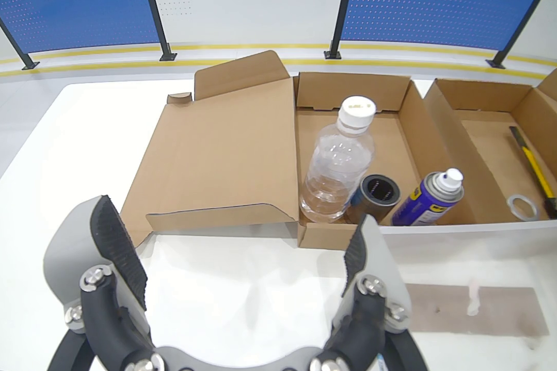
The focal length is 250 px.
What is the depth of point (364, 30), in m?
1.955
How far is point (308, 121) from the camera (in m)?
0.482
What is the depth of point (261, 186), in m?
0.338
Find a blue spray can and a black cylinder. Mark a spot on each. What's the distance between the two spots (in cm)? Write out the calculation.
Blue spray can: at (428, 200), depth ≈ 28.3 cm
Black cylinder: at (379, 192), depth ≈ 32.2 cm
Offset in the image plane ≈ 4.1 cm
Depth offset = 32.2 - 28.3 = 3.9 cm
Straight-line distance = √(offset in the image plane² + depth offset²) = √(4.1² + 3.9²) = 5.7 cm
